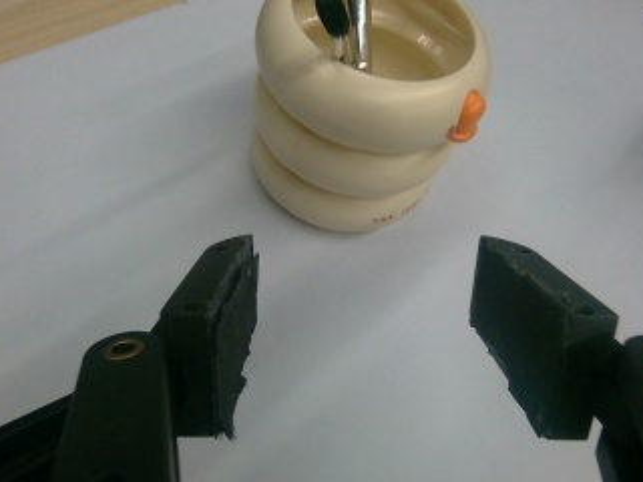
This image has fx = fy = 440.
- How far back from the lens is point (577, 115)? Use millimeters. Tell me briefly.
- Somewhere near 323 mm.
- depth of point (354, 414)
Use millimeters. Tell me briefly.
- Estimated at 197 mm.
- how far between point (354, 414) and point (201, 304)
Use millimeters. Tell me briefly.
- Straight line: 146 mm.
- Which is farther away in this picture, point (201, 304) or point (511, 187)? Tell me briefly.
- Point (511, 187), I'd say.
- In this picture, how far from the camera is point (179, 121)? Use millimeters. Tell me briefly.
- I'd estimate 259 mm.
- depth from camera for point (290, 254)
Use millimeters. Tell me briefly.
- Close to 229 mm.
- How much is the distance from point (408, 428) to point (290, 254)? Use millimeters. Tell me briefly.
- My estimate is 102 mm.
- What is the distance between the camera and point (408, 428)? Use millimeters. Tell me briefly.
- It's about 198 mm away.
